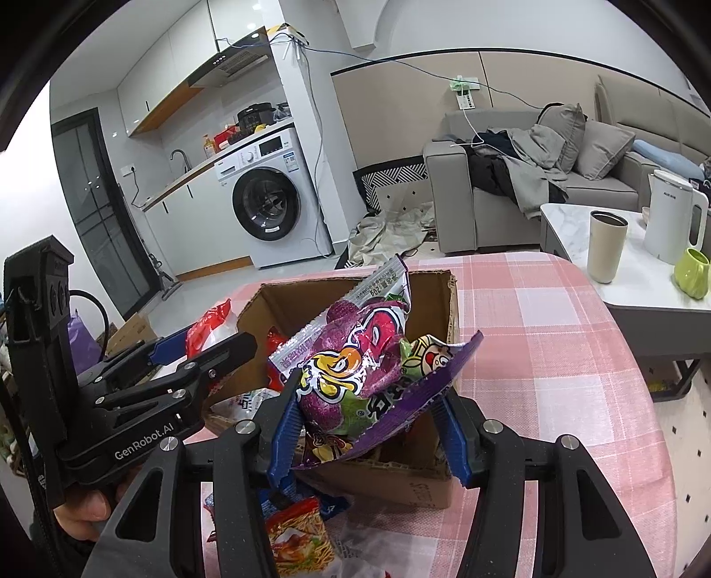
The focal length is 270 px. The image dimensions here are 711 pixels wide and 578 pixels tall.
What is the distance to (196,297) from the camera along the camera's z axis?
6.933 feet

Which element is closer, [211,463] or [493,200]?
[211,463]

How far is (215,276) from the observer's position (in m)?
2.359

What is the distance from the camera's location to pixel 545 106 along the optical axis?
4.050 ft

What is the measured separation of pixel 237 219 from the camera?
1798mm

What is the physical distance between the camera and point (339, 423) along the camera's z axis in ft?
0.323

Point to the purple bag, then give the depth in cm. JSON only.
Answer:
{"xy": [355, 373], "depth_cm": 10.6}

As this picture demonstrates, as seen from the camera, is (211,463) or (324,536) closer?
(211,463)

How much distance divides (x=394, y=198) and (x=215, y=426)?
84.19 inches

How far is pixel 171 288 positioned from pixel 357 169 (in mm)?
2270

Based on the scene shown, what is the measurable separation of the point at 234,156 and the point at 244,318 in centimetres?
185.7

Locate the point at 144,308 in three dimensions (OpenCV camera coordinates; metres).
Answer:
(-2.374, 0.003, 2.177)

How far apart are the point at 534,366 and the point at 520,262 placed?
23.5 cm

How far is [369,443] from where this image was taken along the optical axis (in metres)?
0.096

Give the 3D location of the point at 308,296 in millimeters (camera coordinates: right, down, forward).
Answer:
(-66, -13, 298)

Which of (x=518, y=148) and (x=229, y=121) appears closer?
(x=518, y=148)

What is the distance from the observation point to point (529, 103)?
1.333m

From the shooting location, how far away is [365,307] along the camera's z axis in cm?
12.7
